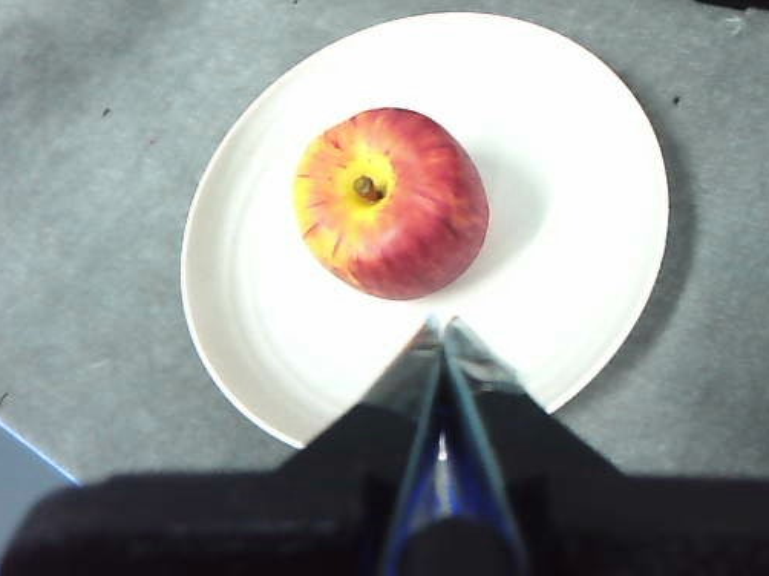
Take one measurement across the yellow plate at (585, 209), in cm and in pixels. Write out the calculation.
Actual span ≈ 20.0 cm
Edge pixels: (181, 256), (666, 188)
Span in the image = √((666 − 181)² + (256 − 188)²) = 490 px
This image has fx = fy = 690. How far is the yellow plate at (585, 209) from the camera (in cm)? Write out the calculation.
Distance from the camera = focal length × actual span ÷ span in the image = 690 × 20.0 ÷ 490 = 28.2 cm
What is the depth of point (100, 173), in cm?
36.3
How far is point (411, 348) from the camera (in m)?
0.12
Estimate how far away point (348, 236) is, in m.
0.24
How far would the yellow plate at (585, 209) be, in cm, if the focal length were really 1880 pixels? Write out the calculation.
Distance from the camera = focal length × actual span ÷ span in the image = 1880 × 20.0 ÷ 490 = 76.7 cm
